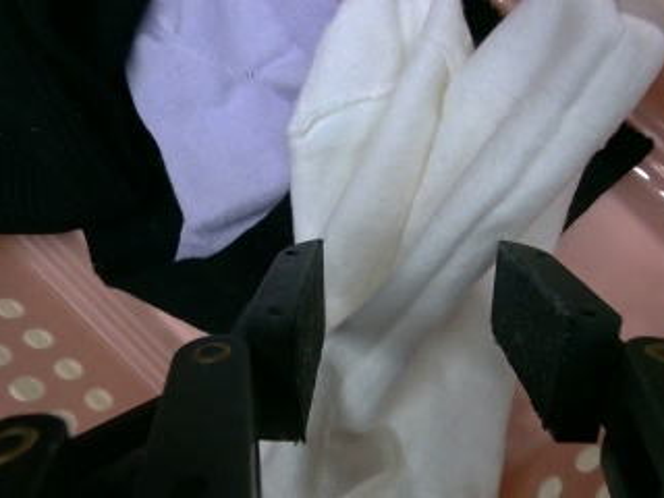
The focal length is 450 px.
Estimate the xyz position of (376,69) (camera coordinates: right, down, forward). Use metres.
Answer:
(0.012, -0.046, 0.114)

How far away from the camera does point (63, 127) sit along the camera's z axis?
0.464ft

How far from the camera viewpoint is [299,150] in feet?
0.40

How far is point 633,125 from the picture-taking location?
0.12 metres

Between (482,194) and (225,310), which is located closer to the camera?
(482,194)

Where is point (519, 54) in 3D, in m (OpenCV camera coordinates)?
(0.036, -0.037, 0.083)

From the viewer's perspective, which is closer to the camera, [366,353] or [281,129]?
[366,353]

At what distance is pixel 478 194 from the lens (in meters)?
0.09

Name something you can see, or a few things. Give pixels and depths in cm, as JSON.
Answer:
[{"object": "white cloth", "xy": [428, 208], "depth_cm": 9.8}]

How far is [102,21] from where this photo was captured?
13.9cm

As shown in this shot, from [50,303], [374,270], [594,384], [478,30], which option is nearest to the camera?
[594,384]

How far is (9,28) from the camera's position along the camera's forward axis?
0.13 m

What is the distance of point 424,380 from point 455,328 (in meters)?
0.01

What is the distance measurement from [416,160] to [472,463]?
7.6 centimetres

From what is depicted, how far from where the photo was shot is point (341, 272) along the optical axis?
0.10m

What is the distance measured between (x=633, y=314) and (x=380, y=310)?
93mm

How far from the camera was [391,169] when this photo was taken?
11.2 cm

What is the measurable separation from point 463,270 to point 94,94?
0.12 metres
